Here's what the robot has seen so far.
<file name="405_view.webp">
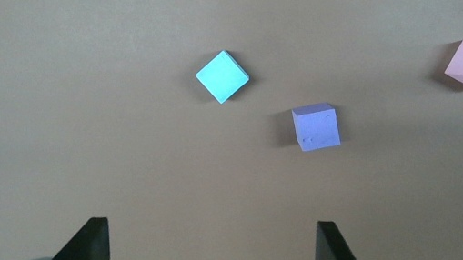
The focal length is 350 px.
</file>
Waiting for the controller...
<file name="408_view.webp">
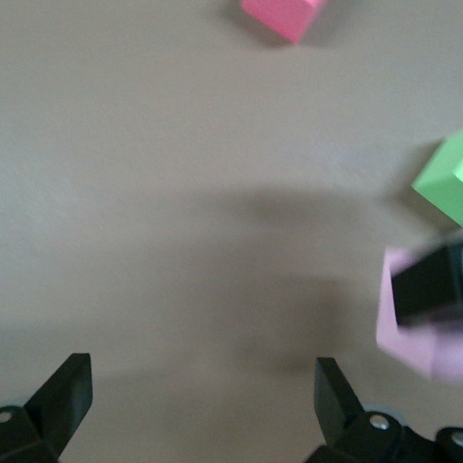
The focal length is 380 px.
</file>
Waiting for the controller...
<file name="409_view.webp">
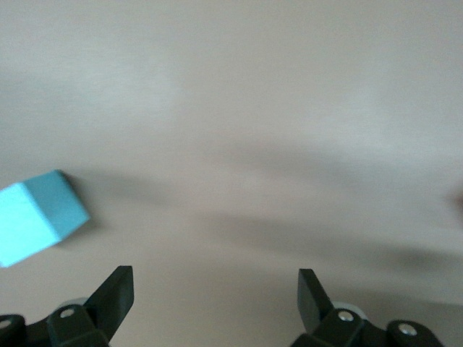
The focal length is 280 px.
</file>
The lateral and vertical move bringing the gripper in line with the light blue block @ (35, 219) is 0.164 metres left and 0.017 metres up.
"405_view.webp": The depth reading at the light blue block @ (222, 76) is 0.549 metres.
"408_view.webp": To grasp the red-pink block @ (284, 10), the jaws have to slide right.
